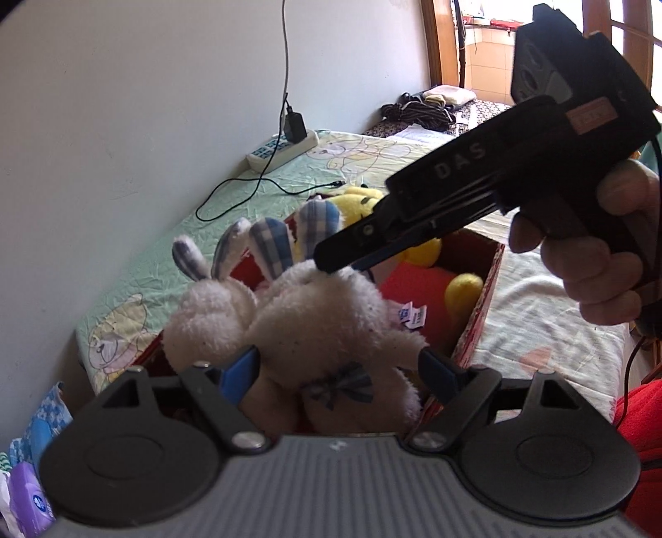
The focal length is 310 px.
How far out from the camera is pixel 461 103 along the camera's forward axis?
3.575ft

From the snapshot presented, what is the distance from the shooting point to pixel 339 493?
4.4cm

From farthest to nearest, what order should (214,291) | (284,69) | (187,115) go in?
1. (284,69)
2. (187,115)
3. (214,291)

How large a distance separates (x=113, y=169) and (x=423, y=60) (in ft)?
4.484

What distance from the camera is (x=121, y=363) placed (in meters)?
0.359

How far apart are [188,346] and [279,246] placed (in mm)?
83

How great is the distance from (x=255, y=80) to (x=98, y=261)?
1.758 feet

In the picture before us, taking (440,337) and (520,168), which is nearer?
(520,168)

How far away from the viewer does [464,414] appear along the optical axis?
0.069 metres

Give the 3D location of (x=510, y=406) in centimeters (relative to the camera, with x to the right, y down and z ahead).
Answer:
(5.6, 4.3, 8.4)

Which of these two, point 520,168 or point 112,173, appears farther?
point 112,173

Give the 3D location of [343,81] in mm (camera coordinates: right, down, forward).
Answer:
(7, -618, 846)

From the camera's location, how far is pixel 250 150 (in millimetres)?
685

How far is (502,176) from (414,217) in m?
0.040

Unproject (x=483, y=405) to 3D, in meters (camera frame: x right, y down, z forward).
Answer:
(0.040, 0.037, 0.074)

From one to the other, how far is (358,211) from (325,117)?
2.462 ft

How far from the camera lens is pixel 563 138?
8.3cm

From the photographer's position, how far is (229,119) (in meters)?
0.605

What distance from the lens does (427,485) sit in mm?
45

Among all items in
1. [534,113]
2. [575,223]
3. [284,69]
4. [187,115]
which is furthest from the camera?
[284,69]

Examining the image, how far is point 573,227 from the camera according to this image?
11.1 centimetres

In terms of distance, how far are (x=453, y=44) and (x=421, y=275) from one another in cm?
167.9

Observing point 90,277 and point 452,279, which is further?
point 90,277
